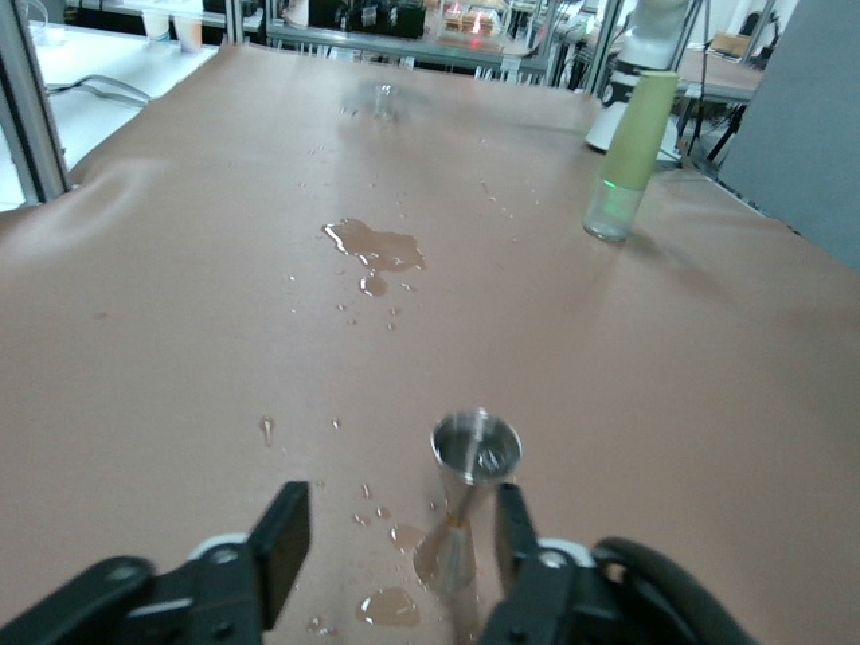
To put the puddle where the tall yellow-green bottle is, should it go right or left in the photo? Right
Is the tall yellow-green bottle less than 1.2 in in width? No
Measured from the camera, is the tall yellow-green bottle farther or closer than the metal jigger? Farther
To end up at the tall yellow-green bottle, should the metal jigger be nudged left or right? Right
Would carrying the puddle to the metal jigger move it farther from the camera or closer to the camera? Closer
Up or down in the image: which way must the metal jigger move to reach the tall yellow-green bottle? Up
